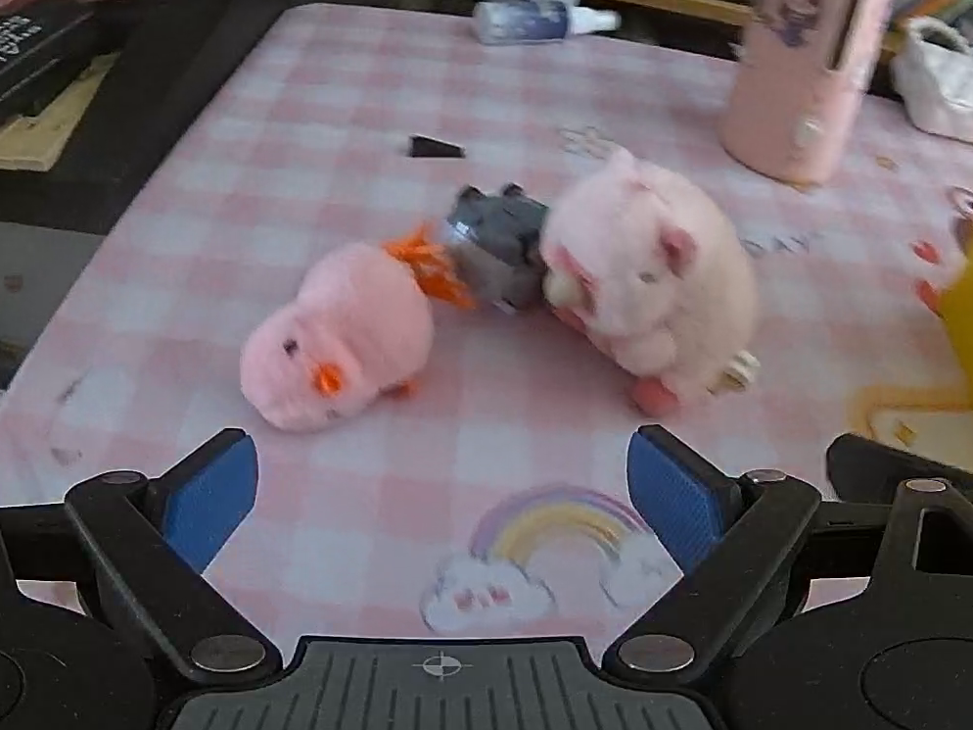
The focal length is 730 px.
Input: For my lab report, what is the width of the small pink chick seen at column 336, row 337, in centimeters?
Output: That'd be about 5.0 cm.
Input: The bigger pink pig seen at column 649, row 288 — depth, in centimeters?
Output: Maybe 24.2 cm.
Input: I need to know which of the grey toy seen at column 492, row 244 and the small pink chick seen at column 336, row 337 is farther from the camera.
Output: Looks like the grey toy.
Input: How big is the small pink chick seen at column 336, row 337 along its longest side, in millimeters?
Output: I'd say 77 mm.
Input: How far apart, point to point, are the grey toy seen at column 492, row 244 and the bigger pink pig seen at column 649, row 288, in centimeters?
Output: About 7.5 cm apart.
